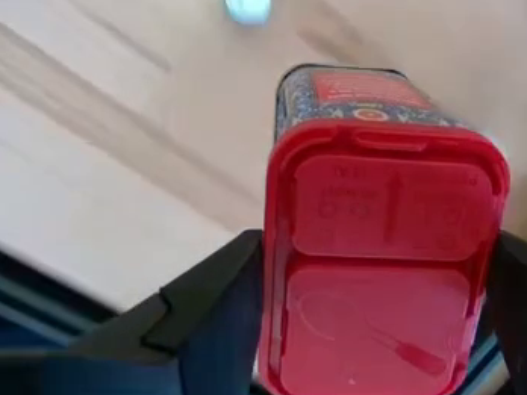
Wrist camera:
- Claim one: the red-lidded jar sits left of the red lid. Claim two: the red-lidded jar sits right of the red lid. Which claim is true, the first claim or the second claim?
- the second claim
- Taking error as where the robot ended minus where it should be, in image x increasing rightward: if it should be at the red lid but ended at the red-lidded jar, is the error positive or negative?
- positive
